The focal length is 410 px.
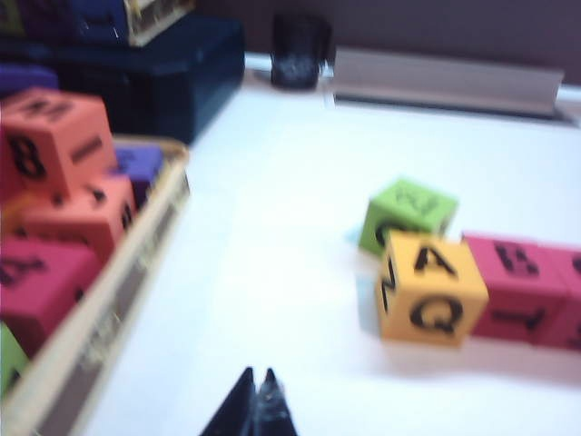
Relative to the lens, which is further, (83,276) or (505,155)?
(505,155)

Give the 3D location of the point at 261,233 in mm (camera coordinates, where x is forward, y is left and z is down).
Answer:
(340, 30, 12)

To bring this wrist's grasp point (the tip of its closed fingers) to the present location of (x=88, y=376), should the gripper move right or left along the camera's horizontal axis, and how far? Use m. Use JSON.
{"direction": "left", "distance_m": 0.095}

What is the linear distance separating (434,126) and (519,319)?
0.367 meters

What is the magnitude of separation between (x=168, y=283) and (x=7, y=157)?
12.3 centimetres

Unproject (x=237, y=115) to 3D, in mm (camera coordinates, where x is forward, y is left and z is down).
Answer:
(539, 80, -135)

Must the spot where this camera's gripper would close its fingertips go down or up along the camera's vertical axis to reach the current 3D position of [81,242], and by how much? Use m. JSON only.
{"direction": "up", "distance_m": 0.023}

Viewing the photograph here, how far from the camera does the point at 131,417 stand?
0.208 metres

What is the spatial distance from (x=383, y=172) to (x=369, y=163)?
0.022 m

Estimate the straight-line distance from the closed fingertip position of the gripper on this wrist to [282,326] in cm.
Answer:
17.2

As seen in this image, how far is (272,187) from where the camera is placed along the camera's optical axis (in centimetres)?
40.1

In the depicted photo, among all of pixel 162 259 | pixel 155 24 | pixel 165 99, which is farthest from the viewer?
pixel 155 24

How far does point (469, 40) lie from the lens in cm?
66.4

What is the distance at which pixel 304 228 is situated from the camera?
0.352 metres

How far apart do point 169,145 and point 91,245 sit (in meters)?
0.119

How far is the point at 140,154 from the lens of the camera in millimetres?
322

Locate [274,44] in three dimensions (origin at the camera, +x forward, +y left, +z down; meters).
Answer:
(0.618, 0.035, -0.262)

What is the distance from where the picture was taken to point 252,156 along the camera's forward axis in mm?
449

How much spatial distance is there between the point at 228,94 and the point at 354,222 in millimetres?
292

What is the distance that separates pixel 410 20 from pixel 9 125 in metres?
0.591

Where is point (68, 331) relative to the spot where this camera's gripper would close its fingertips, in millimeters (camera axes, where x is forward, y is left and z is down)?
(93, 95, 13)

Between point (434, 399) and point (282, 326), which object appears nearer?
point (434, 399)

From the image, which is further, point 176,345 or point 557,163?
point 557,163

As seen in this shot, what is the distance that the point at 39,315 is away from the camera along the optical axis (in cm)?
19.2

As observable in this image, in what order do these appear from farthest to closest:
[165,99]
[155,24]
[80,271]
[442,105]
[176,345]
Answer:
[442,105] → [155,24] → [165,99] → [176,345] → [80,271]

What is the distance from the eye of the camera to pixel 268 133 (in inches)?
19.85

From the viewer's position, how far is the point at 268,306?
276mm
